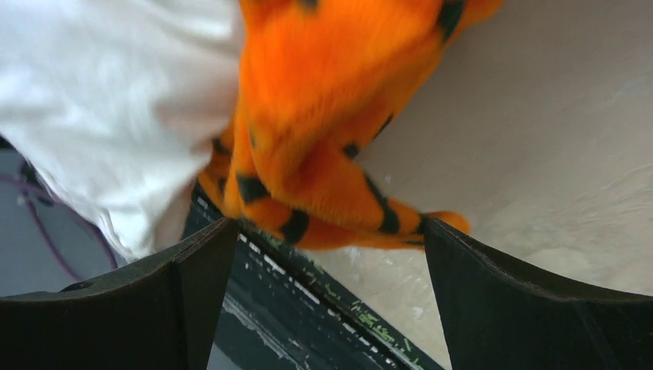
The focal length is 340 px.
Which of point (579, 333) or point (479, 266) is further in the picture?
point (479, 266)

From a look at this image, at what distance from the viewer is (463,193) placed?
248 millimetres

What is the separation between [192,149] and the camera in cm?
14.0

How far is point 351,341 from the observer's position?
0.935ft

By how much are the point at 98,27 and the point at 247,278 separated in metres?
0.248

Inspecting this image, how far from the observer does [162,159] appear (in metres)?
0.138

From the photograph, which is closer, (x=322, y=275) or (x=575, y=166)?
(x=575, y=166)

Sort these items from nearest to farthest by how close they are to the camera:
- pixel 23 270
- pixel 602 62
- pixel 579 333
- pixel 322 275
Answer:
pixel 579 333 → pixel 602 62 → pixel 322 275 → pixel 23 270

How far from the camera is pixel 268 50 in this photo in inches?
3.58

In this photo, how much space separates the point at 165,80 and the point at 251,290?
23.8cm

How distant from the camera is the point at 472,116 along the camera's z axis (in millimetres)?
242

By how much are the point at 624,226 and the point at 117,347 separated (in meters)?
0.278

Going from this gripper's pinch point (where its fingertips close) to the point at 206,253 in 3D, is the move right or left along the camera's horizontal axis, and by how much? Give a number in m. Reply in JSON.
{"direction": "left", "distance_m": 0.041}

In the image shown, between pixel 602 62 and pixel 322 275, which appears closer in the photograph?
pixel 602 62

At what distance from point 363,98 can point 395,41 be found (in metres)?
0.016

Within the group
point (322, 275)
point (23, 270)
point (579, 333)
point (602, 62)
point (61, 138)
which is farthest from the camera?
point (23, 270)

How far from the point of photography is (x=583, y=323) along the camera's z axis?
2.16 inches

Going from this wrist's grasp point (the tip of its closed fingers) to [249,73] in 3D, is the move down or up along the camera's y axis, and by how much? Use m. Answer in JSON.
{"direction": "up", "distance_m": 0.048}

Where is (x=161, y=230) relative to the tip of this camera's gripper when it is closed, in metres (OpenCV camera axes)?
(-0.077, 0.003, 0.002)

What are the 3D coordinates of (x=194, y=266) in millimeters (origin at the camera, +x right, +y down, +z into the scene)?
(-43, 24, 104)

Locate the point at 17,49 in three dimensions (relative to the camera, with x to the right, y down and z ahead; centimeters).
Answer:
(-10.6, -4.7, 11.1)

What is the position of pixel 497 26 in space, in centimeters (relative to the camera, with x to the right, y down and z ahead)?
(11.5, -11.4, 23.1)

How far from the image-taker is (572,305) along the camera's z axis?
57 mm

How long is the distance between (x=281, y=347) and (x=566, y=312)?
0.290m

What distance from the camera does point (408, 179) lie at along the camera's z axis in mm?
261

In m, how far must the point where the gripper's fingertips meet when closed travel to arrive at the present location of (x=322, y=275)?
0.156

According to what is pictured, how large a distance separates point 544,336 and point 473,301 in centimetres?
3.3
